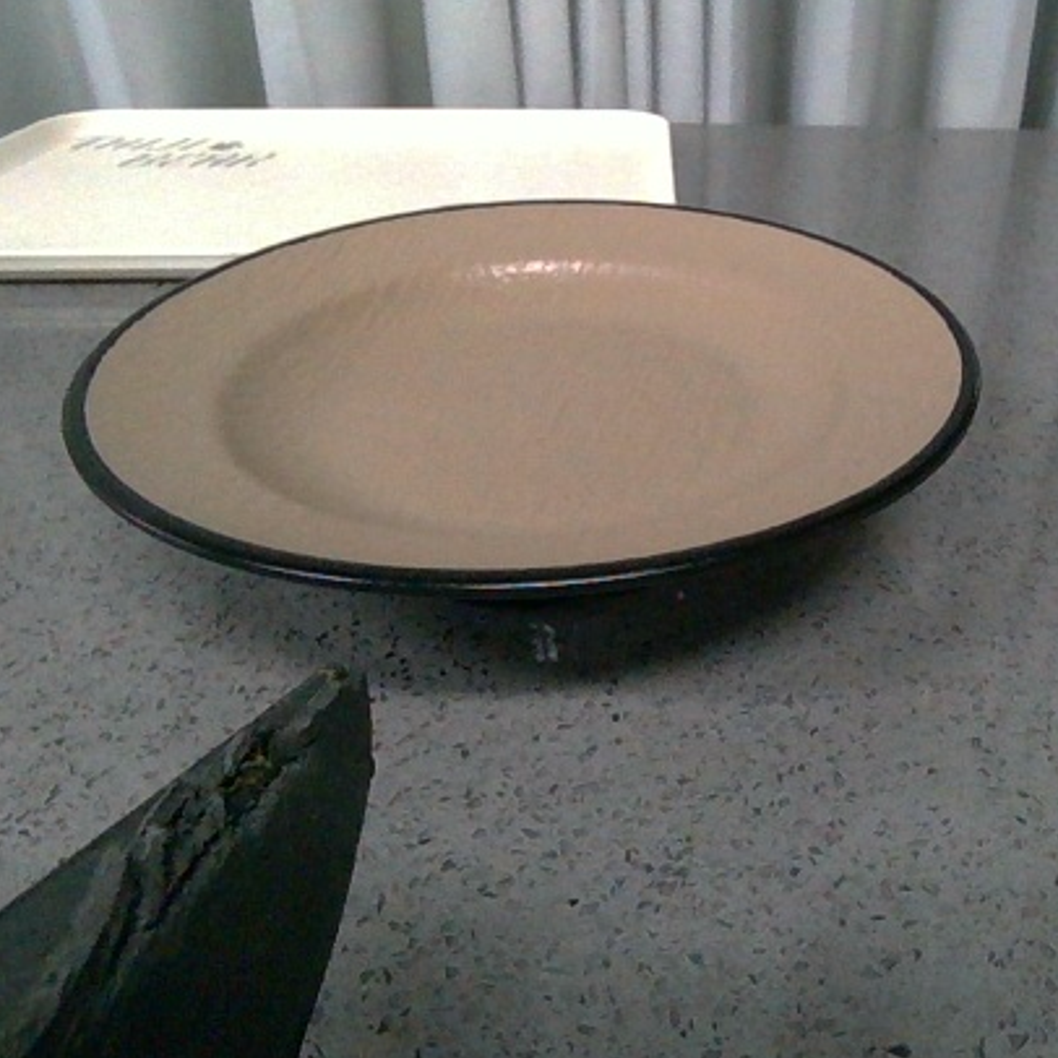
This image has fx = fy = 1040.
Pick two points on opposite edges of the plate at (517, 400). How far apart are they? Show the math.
Actual span ≈ 20.6 cm
Edges: (69, 398), (975, 398)
Apparent span = 975 − 69 = 906 px
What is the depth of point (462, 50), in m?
0.68
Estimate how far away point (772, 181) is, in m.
0.57
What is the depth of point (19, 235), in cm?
47.9
